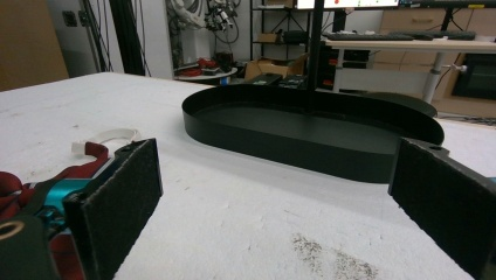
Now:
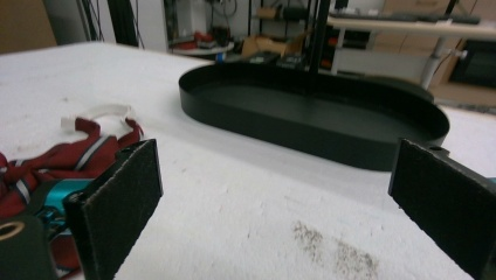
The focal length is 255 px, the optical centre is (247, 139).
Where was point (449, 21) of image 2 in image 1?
[445, 38]
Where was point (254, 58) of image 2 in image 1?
[257, 81]
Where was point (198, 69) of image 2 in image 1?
[200, 92]
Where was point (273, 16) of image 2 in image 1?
[274, 41]
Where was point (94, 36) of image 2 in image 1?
[103, 67]
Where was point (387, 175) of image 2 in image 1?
[386, 186]
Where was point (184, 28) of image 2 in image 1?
[188, 56]
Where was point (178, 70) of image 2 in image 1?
[182, 95]
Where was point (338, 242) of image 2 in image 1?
[337, 252]
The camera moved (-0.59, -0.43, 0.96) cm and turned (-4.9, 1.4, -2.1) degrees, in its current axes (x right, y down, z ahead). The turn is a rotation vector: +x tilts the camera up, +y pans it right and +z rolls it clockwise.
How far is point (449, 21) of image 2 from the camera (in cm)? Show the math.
In image 1: (445, 38)
Lens distortion: small
With the camera's turn undone = (445, 38) rotated by (4.9, -1.4, 2.1) degrees = (446, 22)
Disparity in x = 446 − 449 = -3 px, too small to triangulate
Estimated depth ≈ 134.6 cm
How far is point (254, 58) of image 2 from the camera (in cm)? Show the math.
In image 1: (257, 81)
Lens distortion: small
With the camera's turn undone = (257, 81) rotated by (4.9, -1.4, 2.1) degrees = (253, 58)
Disparity in x = 253 − 254 = -1 px, too small to triangulate
Estimated depth ≈ 168.4 cm
